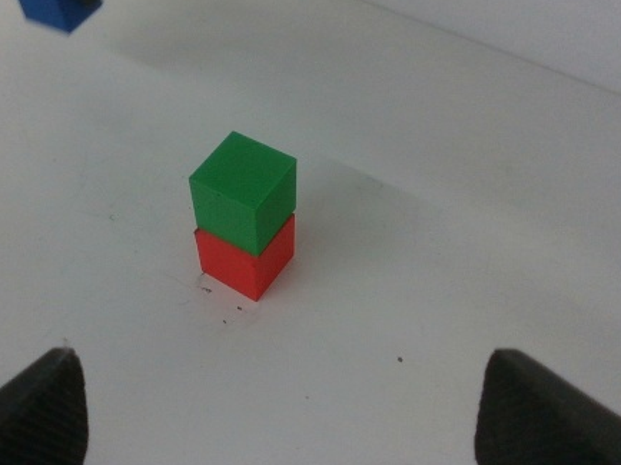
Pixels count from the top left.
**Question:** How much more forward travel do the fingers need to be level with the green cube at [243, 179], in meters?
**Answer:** 0.284 m

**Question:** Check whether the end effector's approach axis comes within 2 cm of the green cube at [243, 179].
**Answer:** No

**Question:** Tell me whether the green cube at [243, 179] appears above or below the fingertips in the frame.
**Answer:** Above

